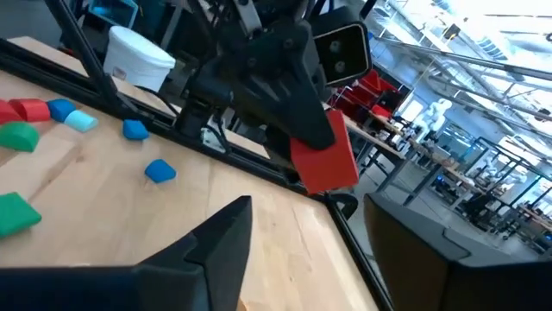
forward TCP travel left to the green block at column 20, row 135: 217 millimetres.
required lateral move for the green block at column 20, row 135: Left.
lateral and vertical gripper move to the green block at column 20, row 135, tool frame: Left: 315 millimetres and down: 35 millimetres.
